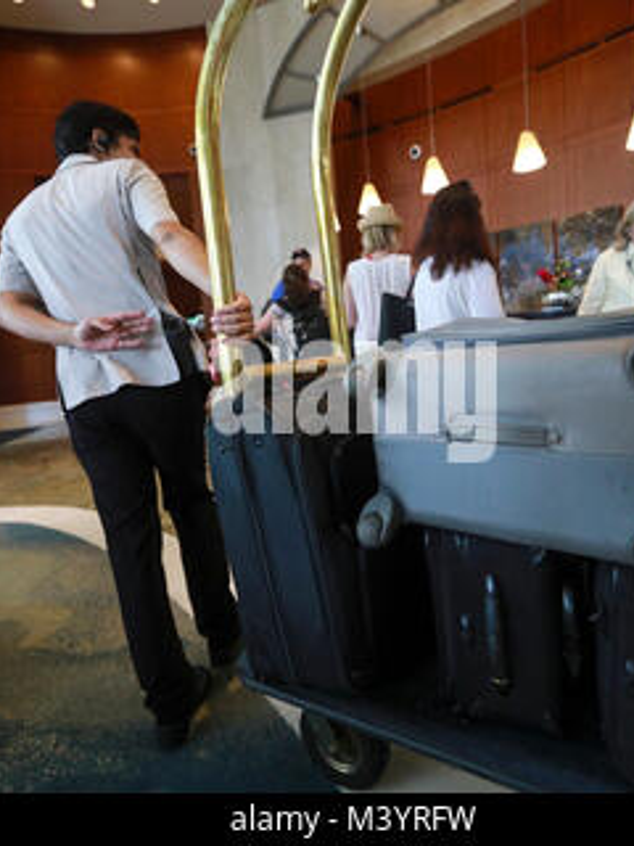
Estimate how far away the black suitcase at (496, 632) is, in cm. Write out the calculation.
Endpoints: (492, 540), (499, 721)
Actual size ≈ 27.5 cm
Apparent size = √((499 - 492)² + (721 - 540)²) = 181 px
Focal length ≈ 560 px
Distance from the camera = focal length × actual size / apparent size = 560 × 27.5 / 181 = 85.1 cm
